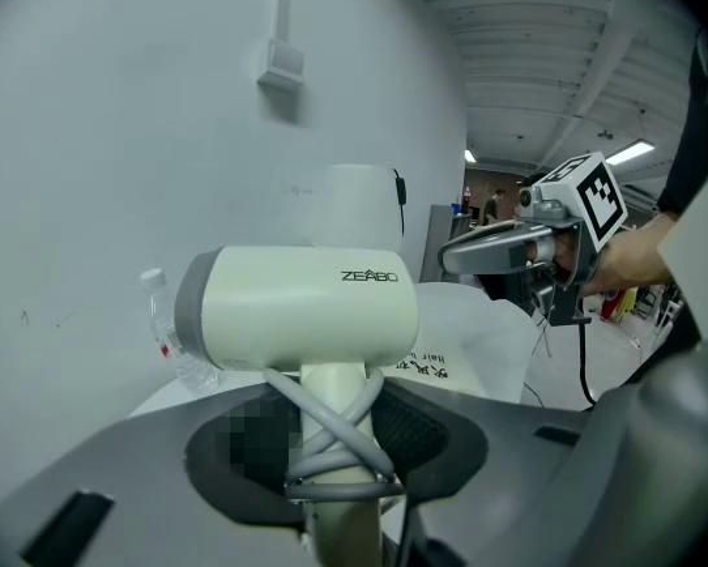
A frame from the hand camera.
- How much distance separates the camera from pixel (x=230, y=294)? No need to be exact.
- 78 millimetres
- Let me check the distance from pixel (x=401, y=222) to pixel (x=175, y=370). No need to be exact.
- 516 millimetres
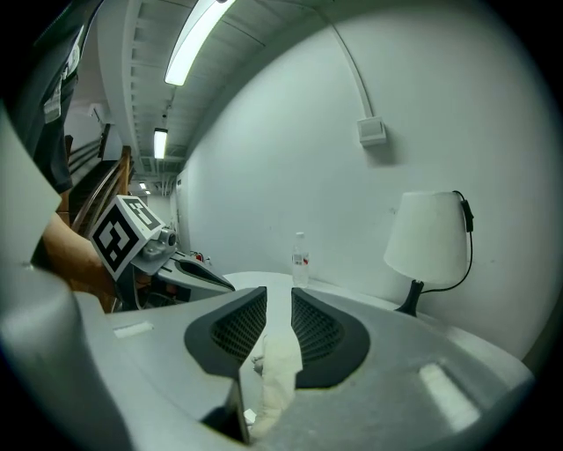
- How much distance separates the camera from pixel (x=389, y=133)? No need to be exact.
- 318 millimetres
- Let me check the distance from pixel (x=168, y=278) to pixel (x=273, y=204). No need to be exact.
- 637 millimetres
